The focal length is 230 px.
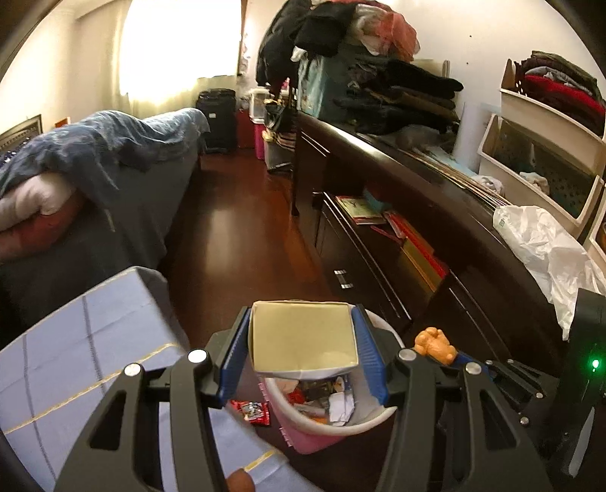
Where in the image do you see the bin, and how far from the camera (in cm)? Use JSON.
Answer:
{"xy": [314, 428], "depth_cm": 22.7}

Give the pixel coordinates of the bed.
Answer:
[118, 181]

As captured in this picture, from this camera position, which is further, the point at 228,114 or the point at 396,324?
the point at 228,114

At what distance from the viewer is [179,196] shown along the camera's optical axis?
3.622ft

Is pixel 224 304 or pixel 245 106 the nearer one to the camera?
pixel 224 304

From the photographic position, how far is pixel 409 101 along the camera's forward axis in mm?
430

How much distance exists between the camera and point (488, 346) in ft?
0.809

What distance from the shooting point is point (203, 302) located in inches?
33.84

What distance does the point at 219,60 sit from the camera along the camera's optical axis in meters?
1.849

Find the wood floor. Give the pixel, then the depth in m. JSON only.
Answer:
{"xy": [241, 235], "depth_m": 1.227}

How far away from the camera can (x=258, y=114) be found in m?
1.898

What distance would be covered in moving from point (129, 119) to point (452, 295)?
923 millimetres

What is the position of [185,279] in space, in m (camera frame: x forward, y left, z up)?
(0.934, 0.529, -0.123)

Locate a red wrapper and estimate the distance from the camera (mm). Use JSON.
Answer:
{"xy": [251, 410], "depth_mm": 545}

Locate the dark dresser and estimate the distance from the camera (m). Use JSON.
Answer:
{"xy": [435, 211], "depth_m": 0.349}

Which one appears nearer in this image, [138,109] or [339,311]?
[339,311]

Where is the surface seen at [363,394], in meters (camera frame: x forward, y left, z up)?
(0.427, -0.128, -0.311)

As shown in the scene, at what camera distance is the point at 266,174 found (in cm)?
191.5

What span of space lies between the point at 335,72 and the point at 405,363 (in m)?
0.894

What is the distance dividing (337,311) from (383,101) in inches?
22.57

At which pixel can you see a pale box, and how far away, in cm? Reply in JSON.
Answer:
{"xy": [303, 336], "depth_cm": 10.3}

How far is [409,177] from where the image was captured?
40.3 centimetres

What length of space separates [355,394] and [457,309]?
302mm
